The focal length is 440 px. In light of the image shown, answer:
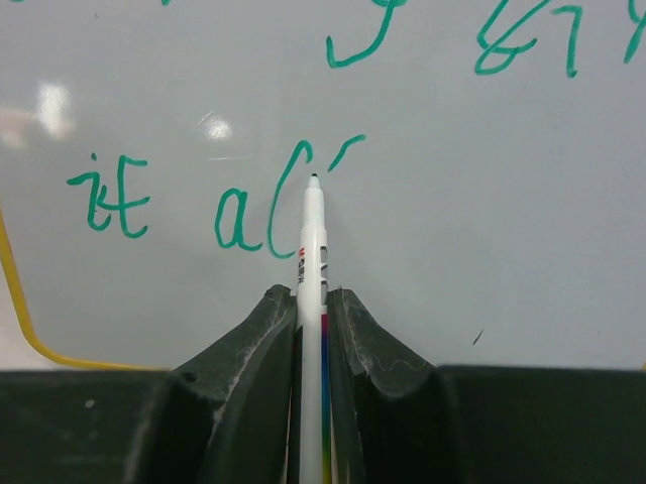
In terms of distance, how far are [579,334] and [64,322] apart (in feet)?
0.889

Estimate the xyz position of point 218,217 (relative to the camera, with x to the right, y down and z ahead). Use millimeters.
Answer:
(-47, -11, 198)

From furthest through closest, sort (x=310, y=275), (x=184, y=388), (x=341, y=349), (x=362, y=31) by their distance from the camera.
(x=362, y=31), (x=310, y=275), (x=341, y=349), (x=184, y=388)

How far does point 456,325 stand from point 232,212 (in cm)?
12.5

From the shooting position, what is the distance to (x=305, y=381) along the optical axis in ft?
0.359

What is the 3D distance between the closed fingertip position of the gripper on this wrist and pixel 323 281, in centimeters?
1.5

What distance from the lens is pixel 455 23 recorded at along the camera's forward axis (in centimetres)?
15.8

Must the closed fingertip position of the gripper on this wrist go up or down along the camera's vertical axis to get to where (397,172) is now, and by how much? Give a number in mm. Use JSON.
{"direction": "up", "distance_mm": 47}

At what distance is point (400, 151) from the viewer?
181 mm

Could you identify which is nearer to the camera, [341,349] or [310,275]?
[341,349]

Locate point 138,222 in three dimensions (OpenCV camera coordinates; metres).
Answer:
(-0.085, -0.009, 0.201)

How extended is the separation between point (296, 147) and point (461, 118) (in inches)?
2.66

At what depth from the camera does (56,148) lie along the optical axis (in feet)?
0.606

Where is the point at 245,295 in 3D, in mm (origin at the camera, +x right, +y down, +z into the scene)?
(-39, 27, 219)

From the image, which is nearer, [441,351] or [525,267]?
[525,267]

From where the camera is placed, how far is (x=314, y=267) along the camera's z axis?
13.8cm

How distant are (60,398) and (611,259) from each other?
0.756ft

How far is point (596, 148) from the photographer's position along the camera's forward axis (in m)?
0.178

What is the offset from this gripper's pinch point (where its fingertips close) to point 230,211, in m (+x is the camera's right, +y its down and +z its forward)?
(-0.037, -0.032, 0.047)

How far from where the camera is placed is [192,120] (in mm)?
178

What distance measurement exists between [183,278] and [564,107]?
18.4 centimetres

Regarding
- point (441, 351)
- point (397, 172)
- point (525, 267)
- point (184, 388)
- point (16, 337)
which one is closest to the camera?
point (184, 388)

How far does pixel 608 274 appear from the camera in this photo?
20.7 cm

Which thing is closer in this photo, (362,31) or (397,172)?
(362,31)

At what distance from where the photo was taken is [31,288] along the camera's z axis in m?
0.220

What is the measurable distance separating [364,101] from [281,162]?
4.3 centimetres

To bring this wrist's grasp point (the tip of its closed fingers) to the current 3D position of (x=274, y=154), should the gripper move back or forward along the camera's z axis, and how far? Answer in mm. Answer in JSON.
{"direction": "forward", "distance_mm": 34}
